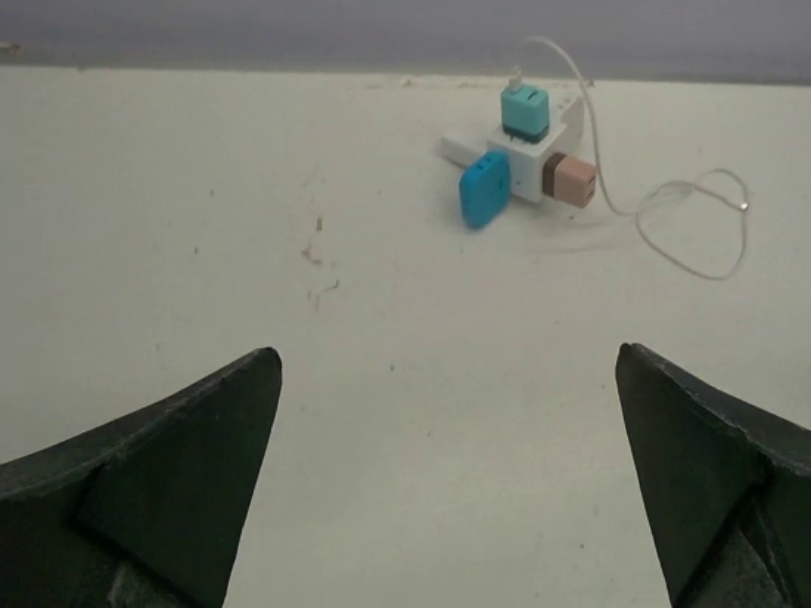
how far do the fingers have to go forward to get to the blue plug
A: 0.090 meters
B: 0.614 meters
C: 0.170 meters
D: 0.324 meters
D: 0.324 meters
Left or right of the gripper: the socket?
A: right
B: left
A: right
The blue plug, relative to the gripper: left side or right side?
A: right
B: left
A: right
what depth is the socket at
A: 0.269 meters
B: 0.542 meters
B: 0.542 meters
